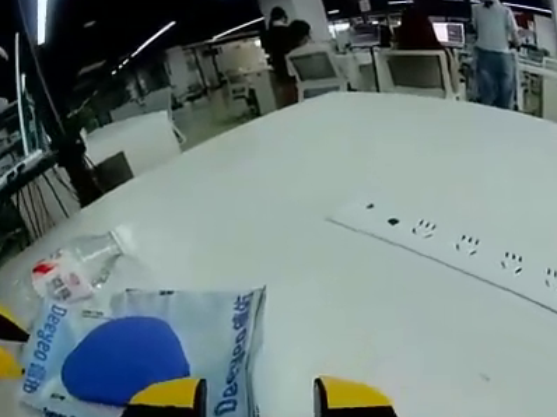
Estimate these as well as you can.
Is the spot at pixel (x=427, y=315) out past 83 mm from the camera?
Yes.
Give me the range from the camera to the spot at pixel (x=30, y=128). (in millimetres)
I'd say 386 mm.
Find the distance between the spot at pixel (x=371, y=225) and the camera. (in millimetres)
I'd say 252 mm.
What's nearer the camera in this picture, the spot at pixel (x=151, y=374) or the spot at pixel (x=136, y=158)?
The spot at pixel (x=151, y=374) is closest.
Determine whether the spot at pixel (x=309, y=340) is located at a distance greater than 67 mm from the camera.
Yes.
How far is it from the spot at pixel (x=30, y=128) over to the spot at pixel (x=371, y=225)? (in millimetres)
About 576 mm, straight-line.
